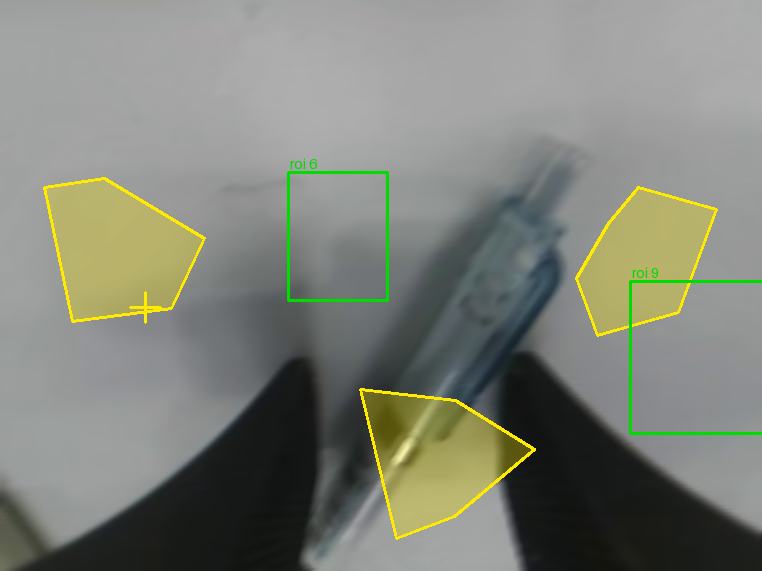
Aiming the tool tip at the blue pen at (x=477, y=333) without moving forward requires 1.2 centimetres right and 1.6 centimetres up.
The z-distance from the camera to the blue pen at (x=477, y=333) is 10.6 centimetres.
